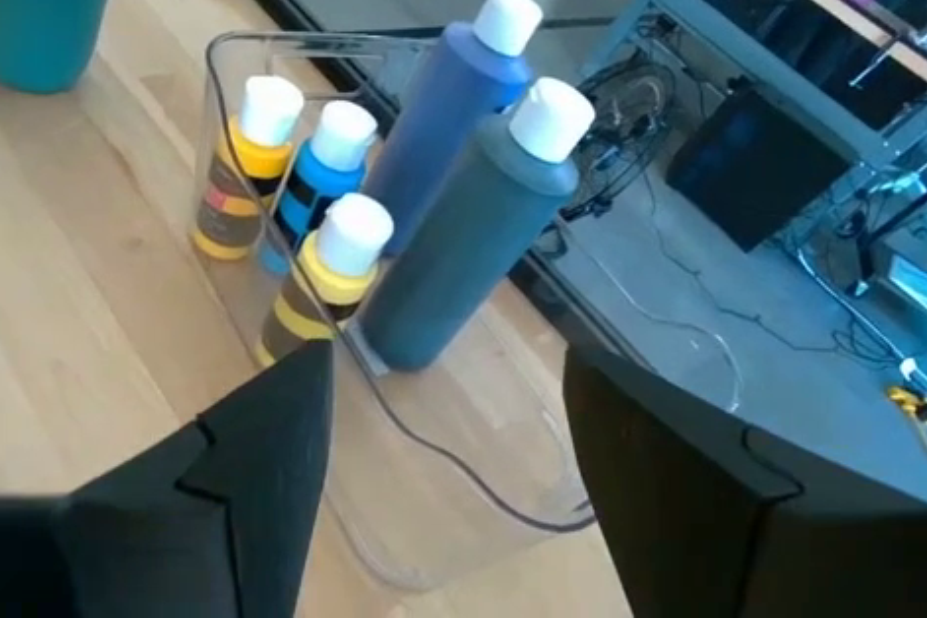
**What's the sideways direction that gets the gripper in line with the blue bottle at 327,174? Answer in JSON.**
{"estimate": "left"}

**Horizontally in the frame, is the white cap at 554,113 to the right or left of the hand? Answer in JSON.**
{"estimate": "right"}

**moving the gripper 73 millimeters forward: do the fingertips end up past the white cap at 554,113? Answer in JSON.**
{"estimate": false}

